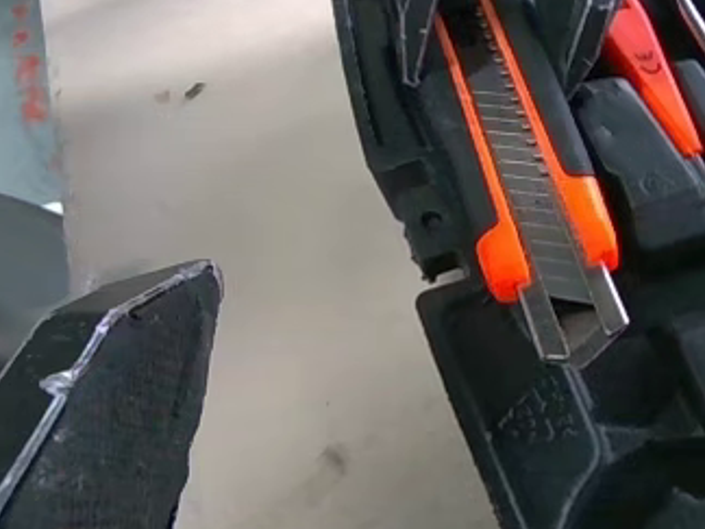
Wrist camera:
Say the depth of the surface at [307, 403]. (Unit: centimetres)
Roughly 21.1 cm from the viewpoint.
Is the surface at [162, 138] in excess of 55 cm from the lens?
No.
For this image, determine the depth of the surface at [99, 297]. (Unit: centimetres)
Around 8.5 cm.
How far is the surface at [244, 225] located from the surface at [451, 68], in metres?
About 0.072 m apart.
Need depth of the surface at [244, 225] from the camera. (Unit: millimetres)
240 mm.
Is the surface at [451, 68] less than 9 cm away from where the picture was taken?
No.
